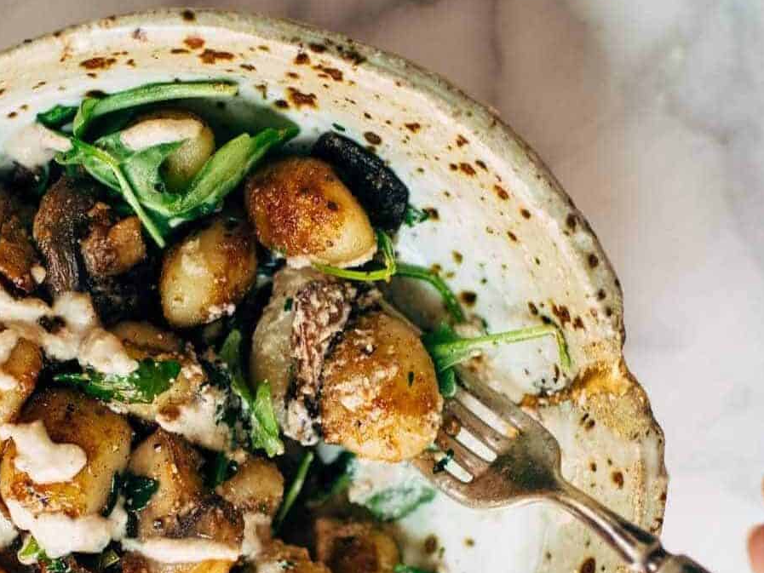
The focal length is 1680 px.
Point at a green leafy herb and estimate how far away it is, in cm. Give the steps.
Location: (150, 179)
Edge pixels: (61, 164), (297, 130)
Size in the image = sqrt((297 - 61)^2 + (164 - 130)^2) = 238 px
True size: about 5.0 cm
Depth = focal length * true size / size in the image = 1680 * 5.0 / 238 = 35.3 cm
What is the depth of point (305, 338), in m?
0.353
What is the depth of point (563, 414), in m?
0.361
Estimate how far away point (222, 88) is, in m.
0.343
